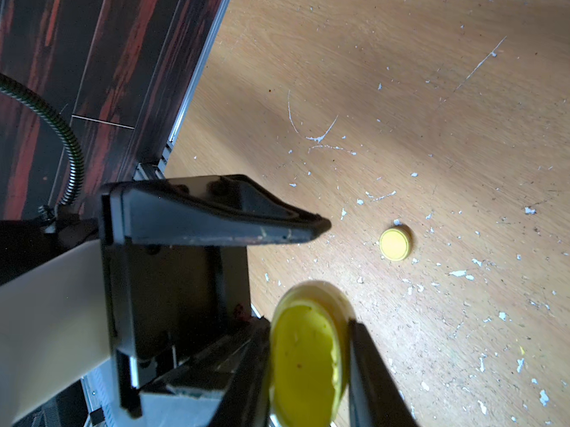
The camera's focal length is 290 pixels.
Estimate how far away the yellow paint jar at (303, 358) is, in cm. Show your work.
Actual span ~ 2.2 cm
Edge pixels: (270, 355), (348, 362)
Span in the image = sqrt((348 - 270)**2 + (362 - 355)**2) = 78 px
Depth = focal length * actual span / span in the image = 290 * 2.2 / 78 = 8.2 cm
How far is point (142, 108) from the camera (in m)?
0.632
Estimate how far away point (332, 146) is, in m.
0.373
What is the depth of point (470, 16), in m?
0.287
